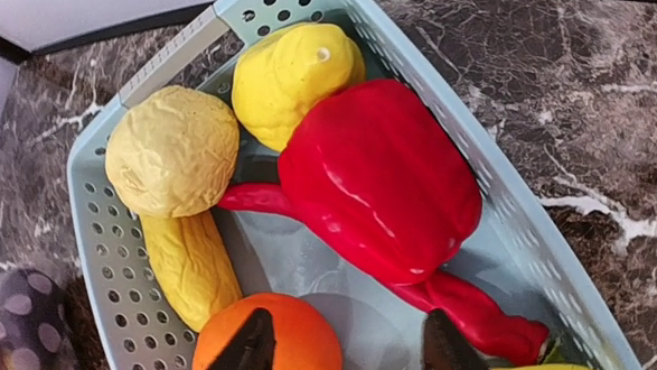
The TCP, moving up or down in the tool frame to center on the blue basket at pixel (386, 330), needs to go 0.09 m down.
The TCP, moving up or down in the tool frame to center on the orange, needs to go 0.07 m down.
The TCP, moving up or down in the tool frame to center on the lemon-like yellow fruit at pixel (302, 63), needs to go 0.04 m up.
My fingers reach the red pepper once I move 0.01 m to the right, 0.01 m up and 0.06 m forward.
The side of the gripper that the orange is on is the left.
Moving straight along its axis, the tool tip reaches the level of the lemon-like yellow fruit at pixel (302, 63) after 0.10 m.
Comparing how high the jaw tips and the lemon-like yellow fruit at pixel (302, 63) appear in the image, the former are lower.
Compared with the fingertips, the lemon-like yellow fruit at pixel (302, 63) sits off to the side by 0.02 m to the left.
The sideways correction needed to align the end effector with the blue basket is 0.02 m to the right.
